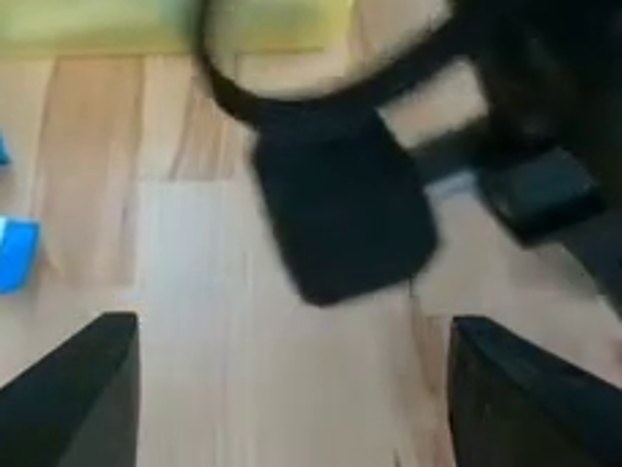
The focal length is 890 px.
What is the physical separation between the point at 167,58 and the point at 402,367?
0.178 m

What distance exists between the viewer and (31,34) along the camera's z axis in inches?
14.88

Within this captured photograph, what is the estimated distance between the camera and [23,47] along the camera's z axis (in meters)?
0.384

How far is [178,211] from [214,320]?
0.052 m

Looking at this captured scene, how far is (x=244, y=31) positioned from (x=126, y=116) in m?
0.064

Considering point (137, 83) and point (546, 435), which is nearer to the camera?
point (546, 435)

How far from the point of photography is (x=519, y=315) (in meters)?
0.326

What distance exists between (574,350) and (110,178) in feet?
0.615

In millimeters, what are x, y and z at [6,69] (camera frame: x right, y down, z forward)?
(-138, -74, 388)

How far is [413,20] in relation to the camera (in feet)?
1.357

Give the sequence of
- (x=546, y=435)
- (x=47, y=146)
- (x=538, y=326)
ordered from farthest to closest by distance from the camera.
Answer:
(x=47, y=146) → (x=538, y=326) → (x=546, y=435)

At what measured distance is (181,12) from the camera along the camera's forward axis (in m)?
0.374

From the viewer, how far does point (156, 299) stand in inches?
12.71

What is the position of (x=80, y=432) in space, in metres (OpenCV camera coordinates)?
(-0.019, 0.016, 0.072)

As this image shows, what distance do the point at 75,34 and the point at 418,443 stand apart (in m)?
0.225

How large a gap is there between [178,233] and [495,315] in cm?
12.1

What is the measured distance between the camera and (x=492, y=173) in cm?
24.2

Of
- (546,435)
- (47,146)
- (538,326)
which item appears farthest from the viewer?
(47,146)

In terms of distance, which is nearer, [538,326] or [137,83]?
[538,326]

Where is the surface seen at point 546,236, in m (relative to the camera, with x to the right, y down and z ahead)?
(0.062, 0.000, 0.240)

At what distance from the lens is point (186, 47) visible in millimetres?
391

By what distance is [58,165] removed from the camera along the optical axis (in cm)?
35.7
